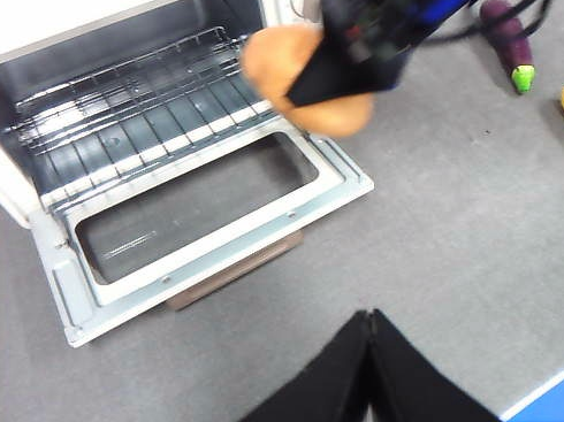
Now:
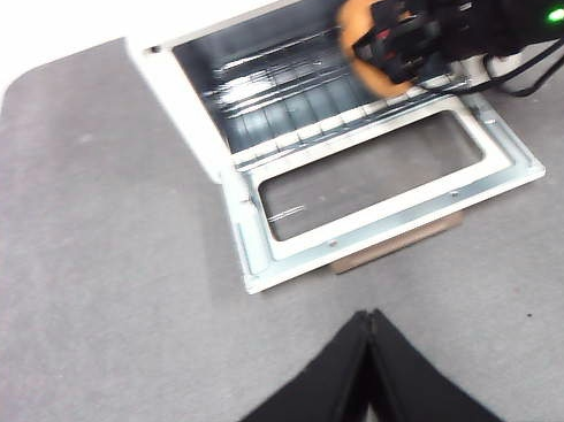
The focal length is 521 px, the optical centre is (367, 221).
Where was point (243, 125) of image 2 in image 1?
[51, 162]
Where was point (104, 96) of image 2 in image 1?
out of view
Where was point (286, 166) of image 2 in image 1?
[106, 202]
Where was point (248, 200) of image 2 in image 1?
[63, 244]
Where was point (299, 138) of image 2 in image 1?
[118, 172]
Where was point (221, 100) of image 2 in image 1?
[24, 136]
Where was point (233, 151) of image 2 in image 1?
[41, 191]
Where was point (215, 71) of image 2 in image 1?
[16, 104]
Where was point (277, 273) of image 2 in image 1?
[106, 319]
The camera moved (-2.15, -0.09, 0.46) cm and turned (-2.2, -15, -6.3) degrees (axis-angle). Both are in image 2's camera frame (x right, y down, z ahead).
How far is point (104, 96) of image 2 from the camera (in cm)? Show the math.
In image 1: out of view, so can't triangulate
Estimated depth ≈ 74.3 cm
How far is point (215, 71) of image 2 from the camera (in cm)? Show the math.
In image 1: (16, 104)
Lens distortion: small
With the camera's turn undone = (16, 104) rotated by (2.2, 15, 6.3) degrees = (199, 72)
Parallax in x = 199 - 215 = -16 px
Pixels from centre = 199 - 367 = -168 px
Depth = (focal length · move right - pixels from centre · move ahead) / parallax = (521 · (-2.15) - (-168) · 0.46) / (-16) = (-1120.15 - (-77.28)) / (-16) = -1042.87 / (-16) = 65.2 cm
